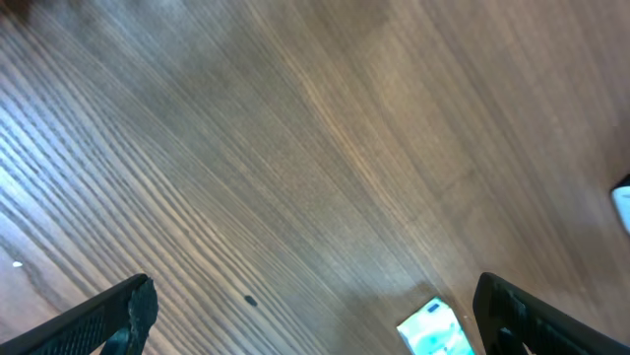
range to point (274,199) ... 27 centimeters
point (495,131) camera distance ... 32 centimeters
Euclidean point (495,131)–point (359,67) ... 16 centimeters
